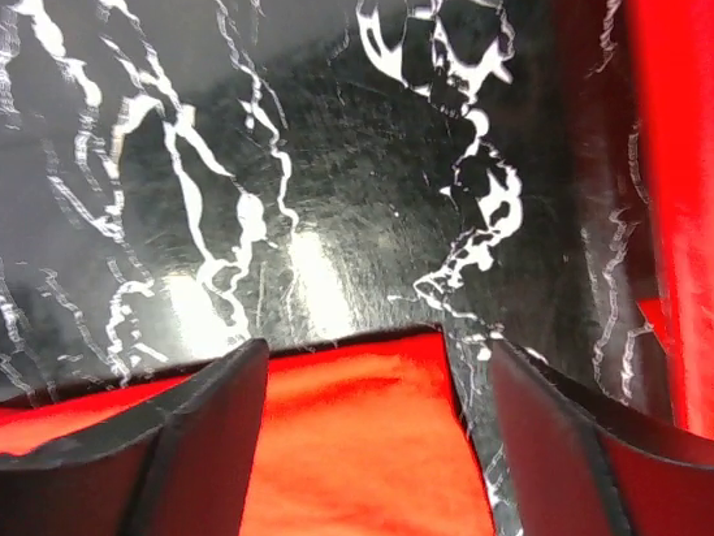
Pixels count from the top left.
1. How far away from the viewer does pixel (x=16, y=48) sit? A rough figure will do. Write numbers in words.
Twenty-three centimetres.
2. Which one is closer to the lens, pixel (x=291, y=498) or pixel (x=343, y=126), in this image?
Pixel (x=343, y=126).
3. What's the additional depth of pixel (x=181, y=152) compared with pixel (x=604, y=174)? A rough figure will do. Write numbers in words.
Four centimetres.
